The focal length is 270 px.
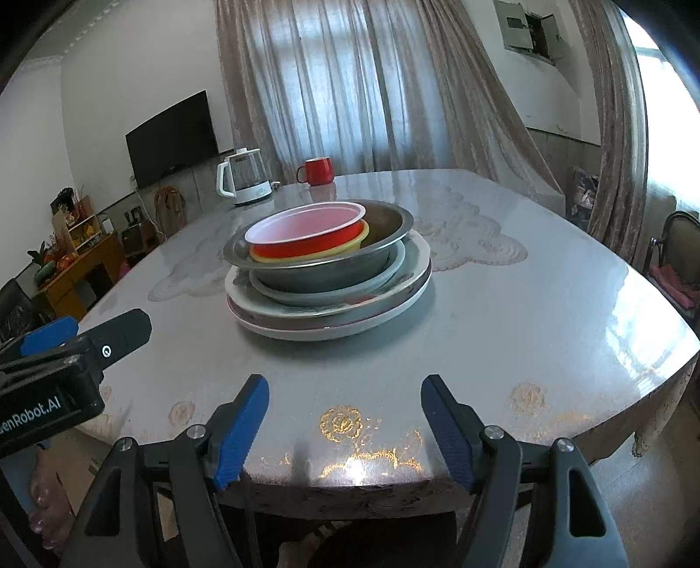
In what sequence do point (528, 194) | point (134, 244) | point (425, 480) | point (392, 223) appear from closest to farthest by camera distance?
point (425, 480)
point (392, 223)
point (528, 194)
point (134, 244)

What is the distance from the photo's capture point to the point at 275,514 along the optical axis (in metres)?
0.14

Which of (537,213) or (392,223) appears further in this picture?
(537,213)

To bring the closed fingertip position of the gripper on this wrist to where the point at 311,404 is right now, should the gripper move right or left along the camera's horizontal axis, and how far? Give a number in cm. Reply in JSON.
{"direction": "left", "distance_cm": 2.3}

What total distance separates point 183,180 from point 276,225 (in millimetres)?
2366

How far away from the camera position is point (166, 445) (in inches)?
2.56

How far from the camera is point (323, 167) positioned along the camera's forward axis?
2.538 feet

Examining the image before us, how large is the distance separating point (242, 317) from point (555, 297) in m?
0.30

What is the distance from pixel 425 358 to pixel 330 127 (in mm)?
1956

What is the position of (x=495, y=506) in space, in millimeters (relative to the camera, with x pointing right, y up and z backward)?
(37, -49, -44)

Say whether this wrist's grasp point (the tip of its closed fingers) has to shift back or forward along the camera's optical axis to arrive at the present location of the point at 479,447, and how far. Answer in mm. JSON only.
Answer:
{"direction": "back", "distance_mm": 64}

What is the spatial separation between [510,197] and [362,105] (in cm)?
154.9

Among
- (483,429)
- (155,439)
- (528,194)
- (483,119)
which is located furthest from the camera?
(528,194)

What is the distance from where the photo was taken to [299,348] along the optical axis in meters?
0.21

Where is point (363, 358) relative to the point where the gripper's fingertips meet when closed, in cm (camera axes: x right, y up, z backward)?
(1.3, -0.3, -6.6)

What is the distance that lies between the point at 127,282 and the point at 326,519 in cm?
56.7

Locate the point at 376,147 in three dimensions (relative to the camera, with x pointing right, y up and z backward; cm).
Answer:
(23.0, 115.0, -170.8)

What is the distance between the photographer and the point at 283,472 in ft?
0.42

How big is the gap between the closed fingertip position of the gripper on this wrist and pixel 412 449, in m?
0.06

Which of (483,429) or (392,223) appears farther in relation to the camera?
(392,223)

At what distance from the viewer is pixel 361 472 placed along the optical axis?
125 millimetres

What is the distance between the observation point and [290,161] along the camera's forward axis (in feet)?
5.88

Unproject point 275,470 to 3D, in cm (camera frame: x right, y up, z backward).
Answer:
(-4.0, -9.6, -13.1)

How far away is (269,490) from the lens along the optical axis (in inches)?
4.99

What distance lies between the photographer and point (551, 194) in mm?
1433

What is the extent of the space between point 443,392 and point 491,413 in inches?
3.13

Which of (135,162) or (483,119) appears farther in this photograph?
(135,162)
